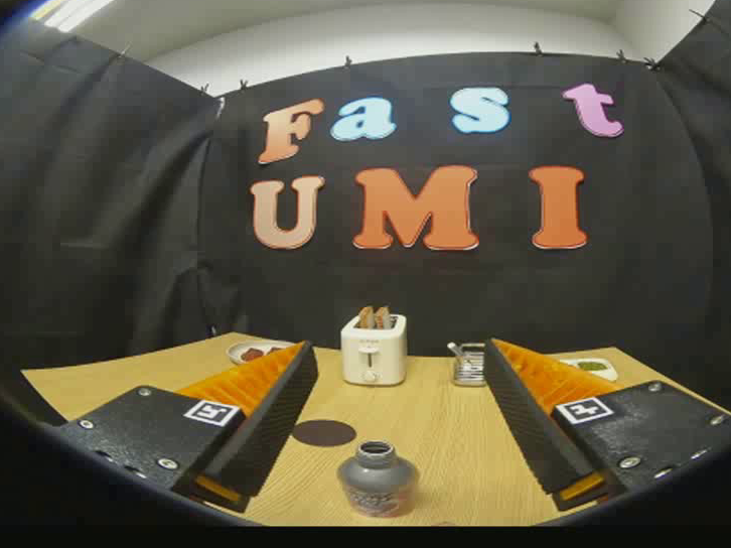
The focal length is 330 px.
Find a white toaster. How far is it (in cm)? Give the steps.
Location: (373, 350)
Opposite edges: (341, 351), (407, 349)
Apparent size = √((407 - 341)² + (351 - 349)²) = 66 px
Actual size ≈ 13.5 cm
Distance = focal length · actual size / apparent size = 330 · 13.5 / 66 = 67.5 cm
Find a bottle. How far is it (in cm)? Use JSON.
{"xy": [377, 478], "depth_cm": 25.2}
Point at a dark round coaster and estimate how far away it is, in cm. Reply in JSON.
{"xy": [324, 433], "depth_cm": 44.3}
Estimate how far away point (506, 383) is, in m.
0.11
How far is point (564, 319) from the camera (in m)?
0.82
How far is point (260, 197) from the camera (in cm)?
107.5
